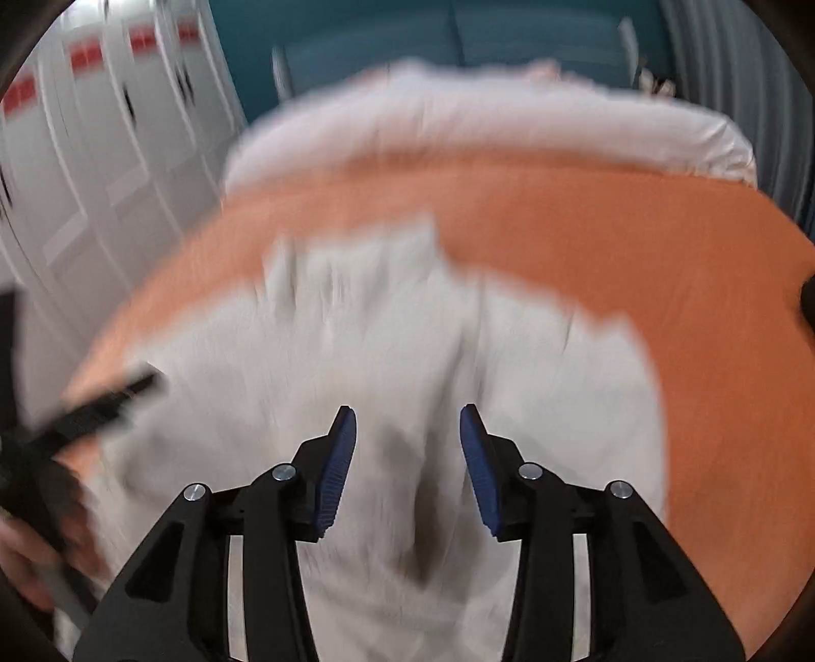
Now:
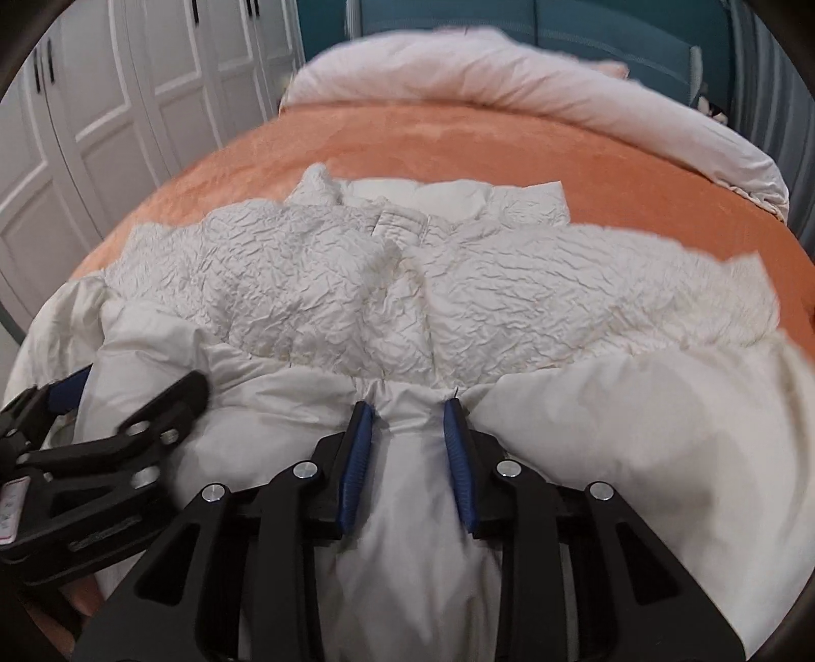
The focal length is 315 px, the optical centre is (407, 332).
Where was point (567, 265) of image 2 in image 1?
hidden
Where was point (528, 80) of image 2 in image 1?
[441, 123]
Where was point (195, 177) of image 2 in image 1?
[145, 306]
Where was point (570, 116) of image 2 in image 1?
[492, 150]
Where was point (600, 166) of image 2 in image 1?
[512, 214]
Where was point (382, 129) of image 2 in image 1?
[294, 227]
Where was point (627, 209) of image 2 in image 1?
[530, 275]
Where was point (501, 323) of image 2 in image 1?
hidden
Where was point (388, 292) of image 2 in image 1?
hidden
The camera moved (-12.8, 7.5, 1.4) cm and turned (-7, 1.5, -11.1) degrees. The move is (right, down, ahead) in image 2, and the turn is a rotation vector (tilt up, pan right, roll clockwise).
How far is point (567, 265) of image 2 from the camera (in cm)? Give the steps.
Match in image 1: hidden, so can't triangulate
Estimated depth: about 11.0 cm
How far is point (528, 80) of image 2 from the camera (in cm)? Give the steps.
Match in image 1: (441, 123)
Lens distortion: too large to triangulate
Estimated depth: about 50.8 cm
